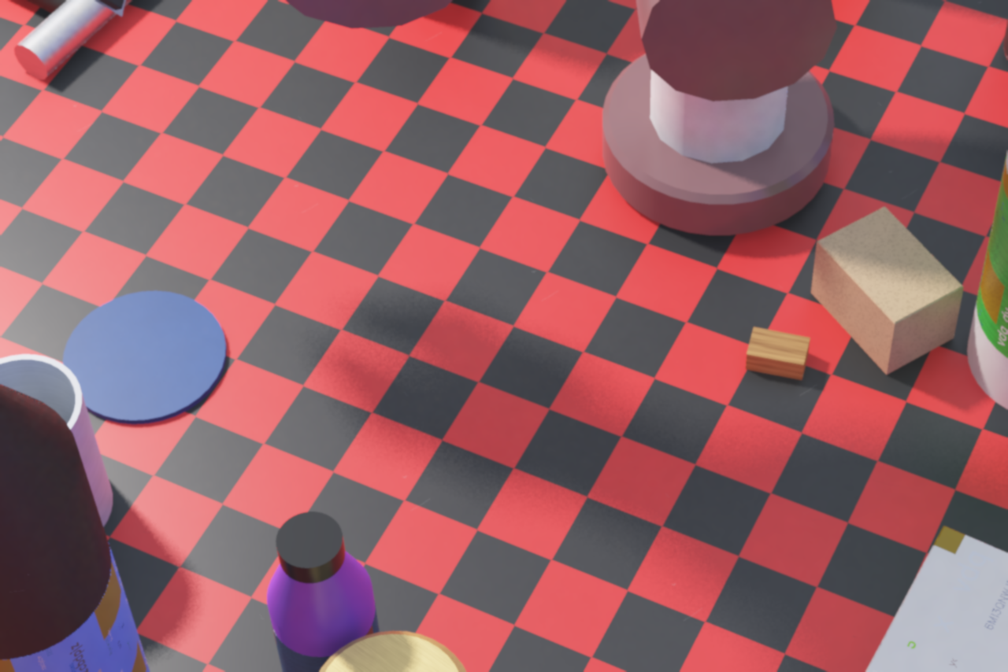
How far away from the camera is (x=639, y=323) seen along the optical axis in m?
1.269

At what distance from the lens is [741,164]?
1.293 meters

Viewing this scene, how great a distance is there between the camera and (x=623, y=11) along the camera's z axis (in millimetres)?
1424

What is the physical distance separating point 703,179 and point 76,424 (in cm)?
38.8

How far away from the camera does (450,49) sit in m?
1.409

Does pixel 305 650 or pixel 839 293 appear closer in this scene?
pixel 305 650

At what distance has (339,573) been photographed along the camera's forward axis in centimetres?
101.5

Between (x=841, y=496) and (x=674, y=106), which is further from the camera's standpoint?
(x=674, y=106)

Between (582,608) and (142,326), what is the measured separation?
1.013ft

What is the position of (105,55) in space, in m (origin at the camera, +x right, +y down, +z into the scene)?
(-0.251, -0.177, 1.416)

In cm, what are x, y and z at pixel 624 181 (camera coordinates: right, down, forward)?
(7.0, -9.0, 130.8)

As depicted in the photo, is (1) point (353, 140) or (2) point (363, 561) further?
(1) point (353, 140)

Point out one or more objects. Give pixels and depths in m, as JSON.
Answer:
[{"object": "block", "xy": [777, 353], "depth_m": 1.235}, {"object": "coaster", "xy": [146, 356], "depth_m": 1.262}]

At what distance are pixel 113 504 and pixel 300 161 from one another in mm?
261

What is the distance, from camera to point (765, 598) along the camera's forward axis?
115.6 cm

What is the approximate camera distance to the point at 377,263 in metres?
1.303

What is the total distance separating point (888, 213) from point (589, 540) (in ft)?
0.832

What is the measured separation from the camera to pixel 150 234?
1.323m
